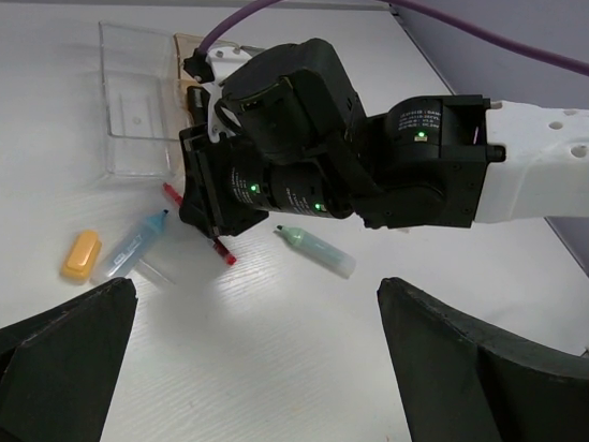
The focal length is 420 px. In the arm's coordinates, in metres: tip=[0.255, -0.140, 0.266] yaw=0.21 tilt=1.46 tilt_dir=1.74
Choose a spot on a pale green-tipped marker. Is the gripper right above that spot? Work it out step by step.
Pale green-tipped marker: at (318, 251)
Where the gripper would land: (156, 410)
Error right in the image ~ 0.156 m
Error up in the image ~ 0.180 m
Image right, in the arm's axes = (cos(yaw), sin(yaw)) = (cos(0.21), sin(0.21)) = (0.978, 0.208)
Image up, in the arm's axes = (-sin(yaw), cos(yaw)) = (-0.208, 0.978)
Move = error right * image right + error up * image up = 0.156 * (0.978, 0.208) + 0.180 * (-0.208, 0.978) = (0.115, 0.208) m
New position = tip + move = (0.255, -0.140) + (0.115, 0.208) = (0.370, 0.068) m
Length of the move = sqrt(0.115**2 + 0.208**2) = 0.238 m
Lined up (within 0.02 m)? 0.238 >= 0.02, so no
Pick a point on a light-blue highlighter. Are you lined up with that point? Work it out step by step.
Light-blue highlighter: at (135, 246)
Where the gripper would land: (156, 410)
Error right in the image ~ -0.043 m
Error up in the image ~ 0.141 m
Image right, in the arm's axes = (cos(yaw), sin(yaw)) = (cos(0.21), sin(0.21)) = (0.978, 0.208)
Image up, in the arm's axes = (-sin(yaw), cos(yaw)) = (-0.208, 0.978)
Move = error right * image right + error up * image up = -0.043 * (0.978, 0.208) + 0.141 * (-0.208, 0.978) = (-0.071, 0.129) m
New position = tip + move = (0.255, -0.140) + (-0.071, 0.129) = (0.184, -0.011) m
Length of the move = sqrt((-0.071)**2 + 0.129**2) = 0.147 m
Lined up (within 0.02 m)? 0.147 >= 0.02, so no
